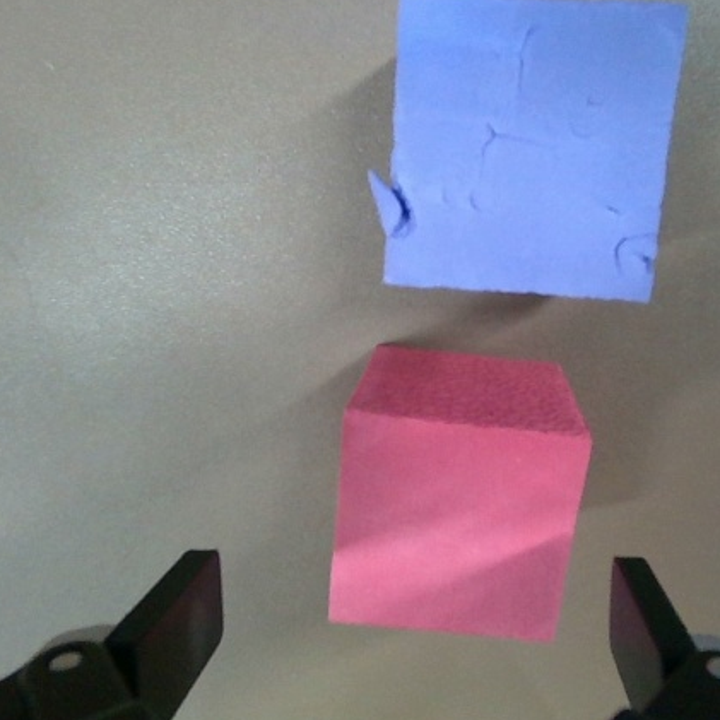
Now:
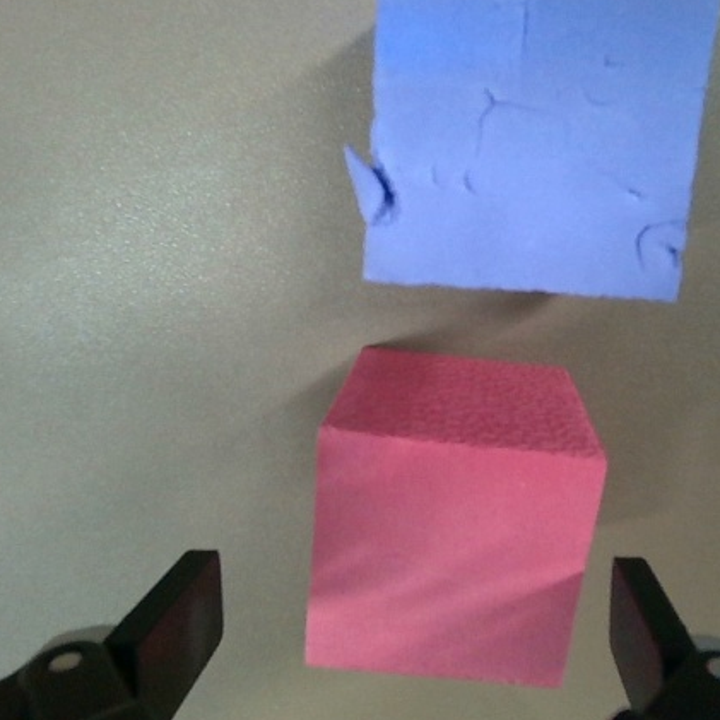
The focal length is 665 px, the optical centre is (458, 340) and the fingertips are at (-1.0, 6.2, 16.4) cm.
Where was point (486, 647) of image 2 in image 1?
[486, 603]
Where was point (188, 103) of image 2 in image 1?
[225, 128]
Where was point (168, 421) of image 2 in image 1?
[201, 411]
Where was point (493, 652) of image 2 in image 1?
[492, 608]
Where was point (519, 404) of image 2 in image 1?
[516, 393]
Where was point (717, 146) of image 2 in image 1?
[693, 166]
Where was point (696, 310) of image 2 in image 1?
[675, 312]
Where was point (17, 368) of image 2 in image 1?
[67, 363]
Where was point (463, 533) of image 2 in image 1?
[467, 502]
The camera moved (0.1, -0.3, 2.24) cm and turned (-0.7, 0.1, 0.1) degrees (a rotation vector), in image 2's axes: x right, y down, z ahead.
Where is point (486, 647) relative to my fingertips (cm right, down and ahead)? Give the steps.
In image 1: (486, 603)
Lens distortion: small
Corrected for the turn = (486, 603) rotated by (0.7, -0.1, -0.1) degrees = (485, 594)
Disparity in y = 594 - 647 = -53 px
Pixels from centre = 594 - 340 = 254 px
Depth = (focal length * move down - pixels from centre * move ahead) / disparity = (665 * (-0.3) - 254 * 2.24) / (-53) = (-199.5 - 568.96) / (-53) = -768.46 / (-53) = 14.5 cm
Right of the camera = (x - centre x) * depth / focal length = (486 - 458) * 14.5 / 665 = 0.6 cm
Down from the camera = (y - centre y) * depth / focal length = (647 - 340) * 14.5 / 665 = 6.7 cm
Offset = (right, down, depth) - fingertips = (0.6, 6.7, 14.5) - (-1.0, 6.2, 16.4) = (1.6, 0.5, -1.9) cm
Between the fingers? yes
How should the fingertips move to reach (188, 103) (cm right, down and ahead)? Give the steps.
In image 1: (225, 128)
Lens distortion: small
Corrected for the turn = (225, 128) rotated by (0.7, -0.1, -0.1) degrees = (222, 119)
Disparity in x = 222 - 188 = 34 px
Pixels from centre = 222 - 458 = -236 px
Depth = (focal length * move right - pixels from centre * move ahead) / disparity = (665 * 0.1 - (-236) * 2.24) / 34 = (66.5 - (-528.64)) / 34 = 595.14 / 34 = 17.5 cm
Right of the camera = (x - centre x) * depth / focal length = (188 - 458) * 17.5 / 665 = -7.1 cm
Down from the camera = (y - centre y) * depth / focal length = (103 - 340) * 17.5 / 665 = -6.2 cm
Offset = (right, down, depth) - fingertips = (-7.1, -6.2, 17.5) - (-1.0, 6.2, 16.4) = (-6.1, -12.4, 1.1) cm
Between the fingers? no
